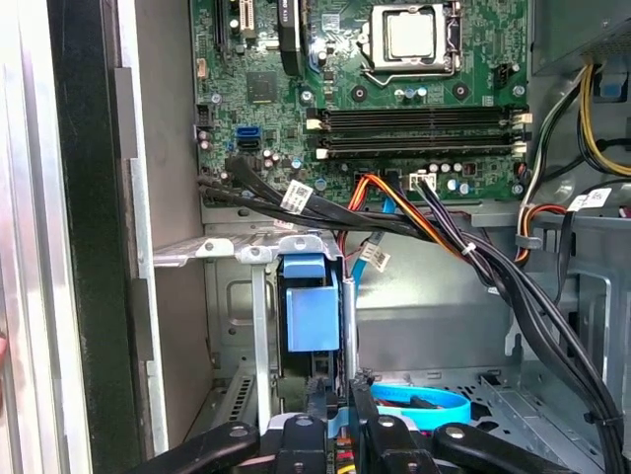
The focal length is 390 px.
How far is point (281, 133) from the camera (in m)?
0.289
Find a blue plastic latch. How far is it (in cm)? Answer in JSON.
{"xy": [312, 306], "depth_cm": 15.9}
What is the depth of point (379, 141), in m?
0.281
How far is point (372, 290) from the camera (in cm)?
32.1
